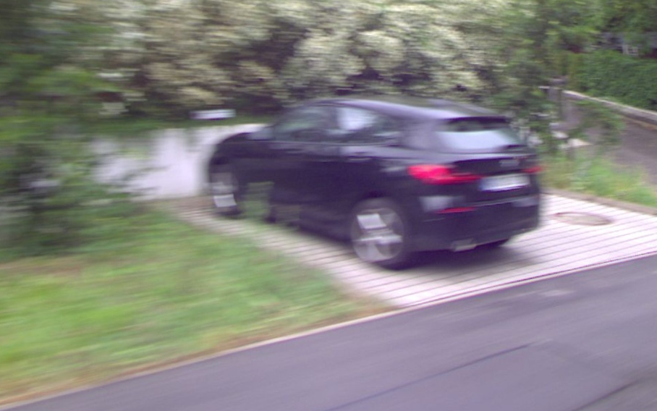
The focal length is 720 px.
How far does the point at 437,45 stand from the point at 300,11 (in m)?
2.62

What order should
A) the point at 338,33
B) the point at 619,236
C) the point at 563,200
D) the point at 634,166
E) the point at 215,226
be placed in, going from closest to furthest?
the point at 215,226
the point at 619,236
the point at 563,200
the point at 338,33
the point at 634,166

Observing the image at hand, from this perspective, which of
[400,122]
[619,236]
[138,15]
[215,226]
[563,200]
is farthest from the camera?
[563,200]

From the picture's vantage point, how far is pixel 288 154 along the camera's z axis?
725 cm

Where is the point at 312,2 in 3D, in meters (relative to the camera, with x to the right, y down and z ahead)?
(-0.22, -2.88, 10.38)

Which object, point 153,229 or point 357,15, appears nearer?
point 153,229

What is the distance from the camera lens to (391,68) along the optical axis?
11.3m

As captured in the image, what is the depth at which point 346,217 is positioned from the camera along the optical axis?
6.75m

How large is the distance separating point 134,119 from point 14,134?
3775 millimetres

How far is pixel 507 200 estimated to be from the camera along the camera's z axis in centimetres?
630

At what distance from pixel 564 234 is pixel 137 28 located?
5927 millimetres

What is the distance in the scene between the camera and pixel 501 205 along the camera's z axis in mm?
6131

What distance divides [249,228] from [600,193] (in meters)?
5.21

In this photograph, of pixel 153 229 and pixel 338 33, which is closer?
pixel 153 229

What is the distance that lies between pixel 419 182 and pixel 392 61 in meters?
5.57

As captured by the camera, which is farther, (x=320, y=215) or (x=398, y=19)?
(x=398, y=19)

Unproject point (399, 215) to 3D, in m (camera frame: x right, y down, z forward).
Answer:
(0.61, 0.08, 6.17)

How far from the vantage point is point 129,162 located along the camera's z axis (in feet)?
28.7

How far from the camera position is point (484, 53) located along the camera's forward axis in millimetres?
12074

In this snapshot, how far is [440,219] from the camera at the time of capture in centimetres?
587

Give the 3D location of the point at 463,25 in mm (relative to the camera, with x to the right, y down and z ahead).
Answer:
(2556, -3245, 13180)

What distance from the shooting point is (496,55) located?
12.0 metres

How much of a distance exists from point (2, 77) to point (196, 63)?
3619 millimetres
